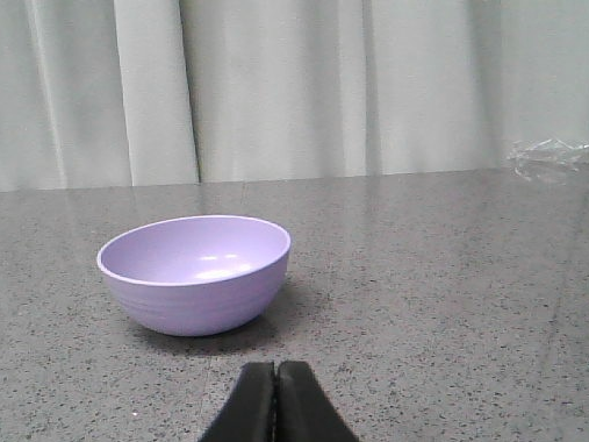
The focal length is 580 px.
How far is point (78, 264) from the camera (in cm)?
53.7
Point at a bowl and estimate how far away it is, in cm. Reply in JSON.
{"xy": [180, 291], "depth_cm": 34.4}
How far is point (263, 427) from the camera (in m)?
0.089
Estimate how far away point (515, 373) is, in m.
0.340
